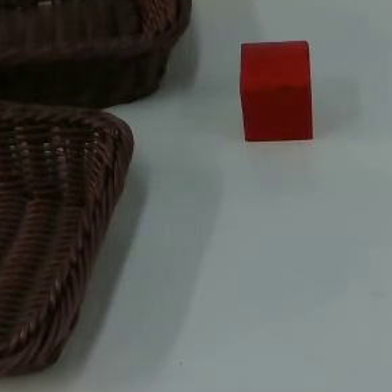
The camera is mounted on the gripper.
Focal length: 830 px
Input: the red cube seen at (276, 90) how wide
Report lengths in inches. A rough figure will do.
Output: 2 inches or so.
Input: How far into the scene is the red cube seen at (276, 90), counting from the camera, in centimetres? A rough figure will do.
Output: Roughly 56 centimetres.
